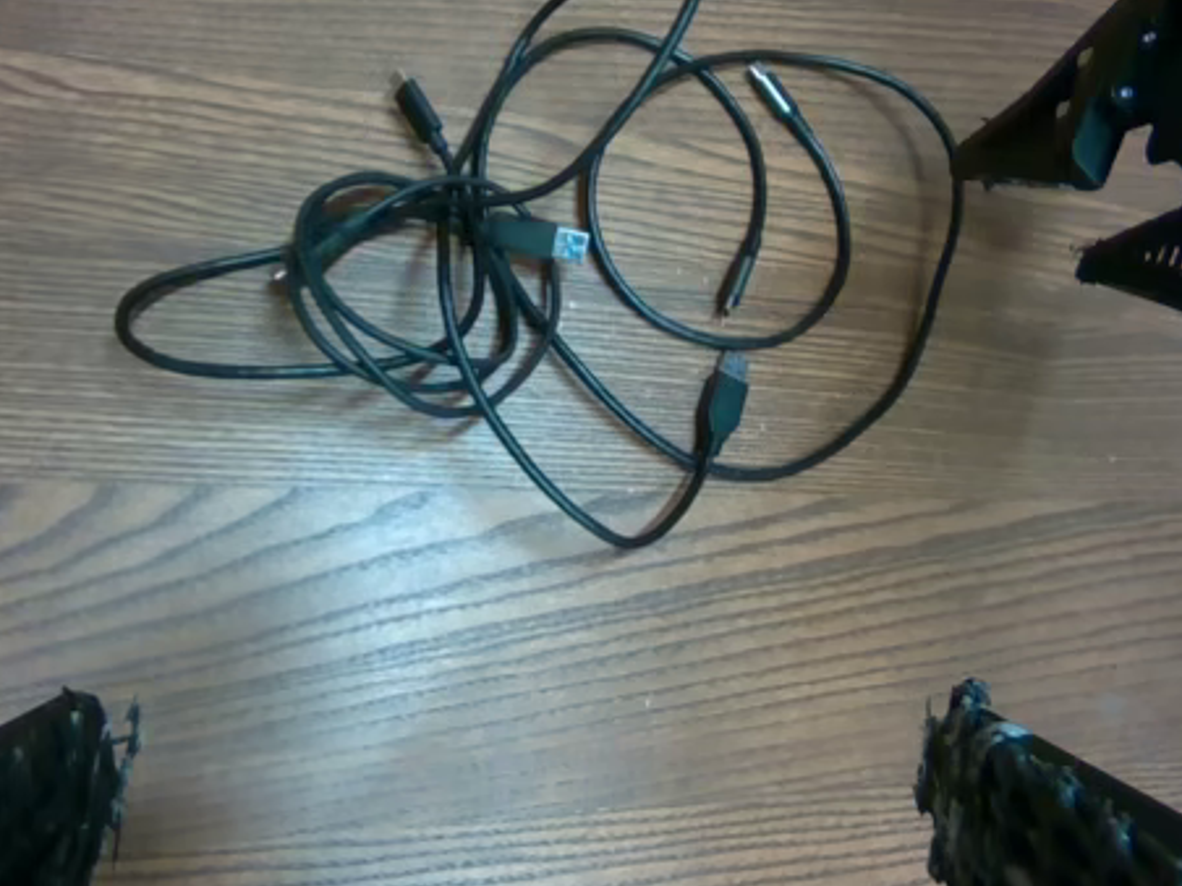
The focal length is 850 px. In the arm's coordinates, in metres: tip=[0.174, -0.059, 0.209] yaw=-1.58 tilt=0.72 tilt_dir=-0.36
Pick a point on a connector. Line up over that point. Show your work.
Connector: at (725, 388)
Where the gripper would land: (349, 664)
Error right in the image ≈ 0.149 m
Error up in the image ≈ 0.111 m
Image right, in the arm's axes = (cos(yaw), sin(yaw)) = (cos(-1.58), sin(-1.58)) = (-0.009, -1.000)
Image up, in the arm's axes = (-sin(yaw), cos(yaw)) = (1.000, -0.009)
Move = error right × image right + error up × image up = 0.149 × (-0.009, -1.000) + 0.111 × (1.000, -0.009) = (0.110, -0.150) m
Target = tip + move = (0.174, -0.059) + (0.110, -0.150) = (0.284, -0.209) m
Length of the move = √(0.110² + (-0.150)²) = 0.186 m
Lined up before the move (within 0.02 m)? 0.186 ≥ 0.02, so no
